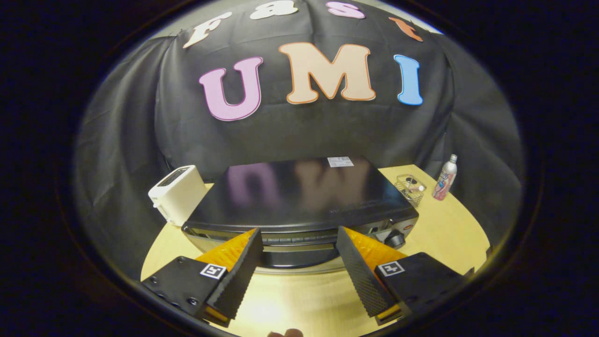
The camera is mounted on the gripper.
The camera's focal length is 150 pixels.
camera range to point (372, 194): 0.193 m
direct distance the dark knob at (395, 239)–the white toaster at (177, 194): 0.515 m
farther item, the toaster oven at (299, 201) vs the white toaster at (177, 194): the white toaster
distance from camera to the dark knob at (395, 239): 0.161 m
